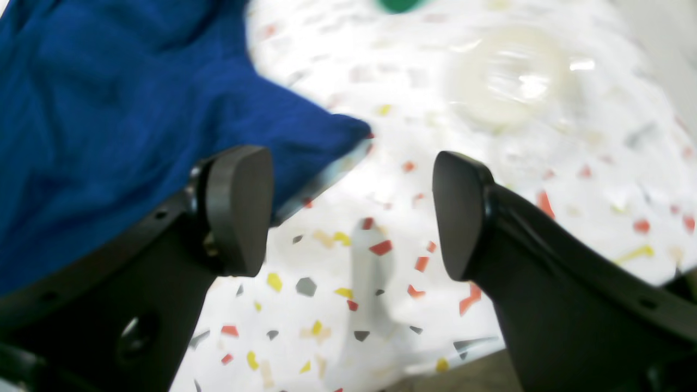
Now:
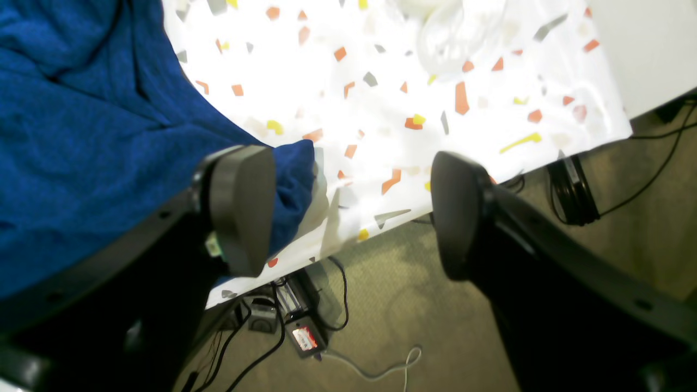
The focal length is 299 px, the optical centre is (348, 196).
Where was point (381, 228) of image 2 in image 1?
[463, 359]
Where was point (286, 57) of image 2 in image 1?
[355, 171]
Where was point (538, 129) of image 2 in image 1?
[648, 241]
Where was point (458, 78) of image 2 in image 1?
[537, 185]
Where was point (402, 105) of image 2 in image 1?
hidden
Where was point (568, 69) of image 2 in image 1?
[672, 175]
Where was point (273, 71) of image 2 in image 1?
[343, 183]
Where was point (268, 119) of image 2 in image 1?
[336, 229]
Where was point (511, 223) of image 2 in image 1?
on the gripper
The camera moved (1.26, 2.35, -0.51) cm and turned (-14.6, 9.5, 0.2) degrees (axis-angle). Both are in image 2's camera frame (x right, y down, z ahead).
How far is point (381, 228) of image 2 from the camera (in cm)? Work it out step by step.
In image 1: (463, 359)
Lens distortion: small
With the camera's turn undone = (463, 359) rotated by (14.6, -9.5, -0.2) degrees = (401, 265)
Parallax in y = 265 - 228 = 37 px
Pixels from centre = 265 - 196 = 69 px
Depth = (focal length · move down - pixels from centre · move ahead) / parallax = (299 · 2.35 - 69 · (-0.51)) / 37 = (702.65 - (-35.19)) / 37 = 737.84 / 37 = 19.9 cm
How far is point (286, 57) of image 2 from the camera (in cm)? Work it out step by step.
In image 1: (355, 171)
Lens distortion: small
With the camera's turn undone = (355, 171) rotated by (14.6, -9.5, -0.2) degrees = (304, 90)
Parallax in y = 90 - 57 = 33 px
Pixels from centre = 90 - 196 = -106 px
Depth = (focal length · move down - pixels from centre · move ahead) / parallax = (299 · 2.35 - (-106) · (-0.51)) / 33 = (702.65 - 54.06) / 33 = 648.59 / 33 = 19.7 cm
